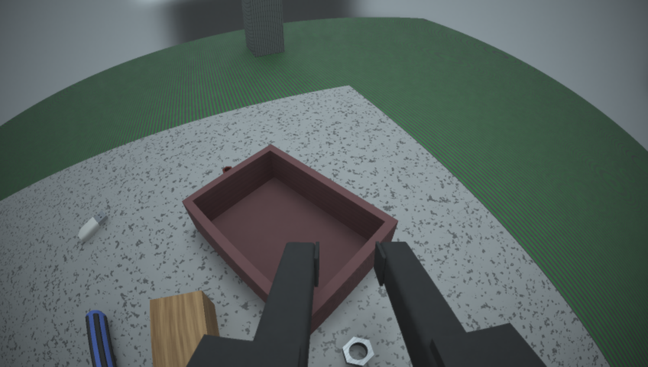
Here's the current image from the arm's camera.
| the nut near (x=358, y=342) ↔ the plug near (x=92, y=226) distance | 25 centimetres. |
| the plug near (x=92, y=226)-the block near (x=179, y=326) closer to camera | The block. |
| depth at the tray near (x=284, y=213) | 21 centimetres. |
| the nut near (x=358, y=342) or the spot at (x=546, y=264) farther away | The spot at (x=546, y=264). |
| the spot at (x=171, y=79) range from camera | 230 centimetres. |
